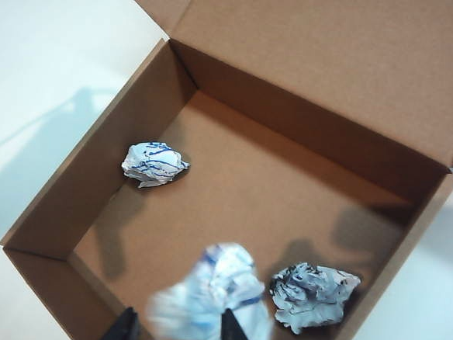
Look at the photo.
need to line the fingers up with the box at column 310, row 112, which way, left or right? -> Right, as far as I can tell.
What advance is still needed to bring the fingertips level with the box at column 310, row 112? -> I'd say 5.5 in.
